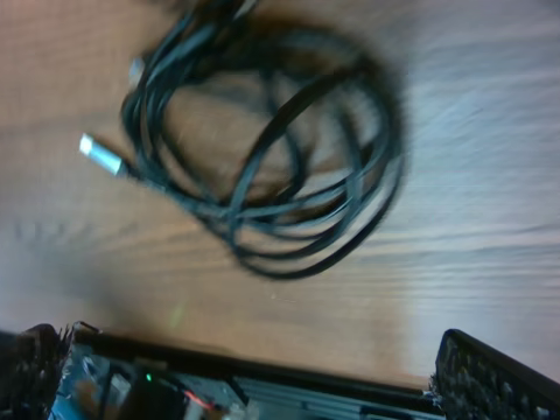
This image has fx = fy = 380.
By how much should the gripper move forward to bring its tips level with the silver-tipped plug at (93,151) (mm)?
Approximately 157 mm.
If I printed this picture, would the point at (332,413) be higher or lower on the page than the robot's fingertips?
The point at (332,413) is lower in the picture.
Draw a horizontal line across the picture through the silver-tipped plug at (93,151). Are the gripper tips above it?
No.
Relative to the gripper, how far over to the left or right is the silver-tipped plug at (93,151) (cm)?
Probably 10.2 cm to the left.
